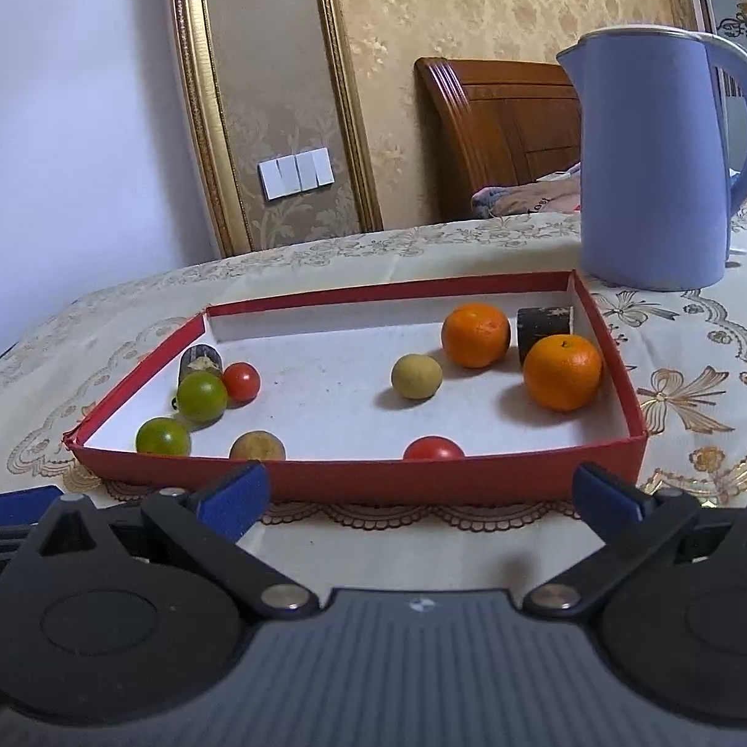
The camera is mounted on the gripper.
Suppose you set the tall blue kettle and the tan fruit at (x=418, y=375) one over the other. Which one could fully conceal the other beneath it, the tan fruit at (x=418, y=375) or the tall blue kettle? The tall blue kettle.
From the camera's perspective, is 'to the left of the small red tomato at (x=242, y=383)' a wrong description of where the tan fruit at (x=418, y=375) is? Yes.
Suppose the tall blue kettle was accidentally set down in the small red tomato at (x=242, y=383)'s spot. To return it, should it go right or left in this view? Right.
A tally swapped the sizes of the two items. Which item, the tall blue kettle or the tan fruit at (x=418, y=375), did it record as the large one? The tan fruit.
Sliding the tall blue kettle straight sideways in the image until it meets the tan fruit at (x=418, y=375), which direction would it travel: left or right? Left.
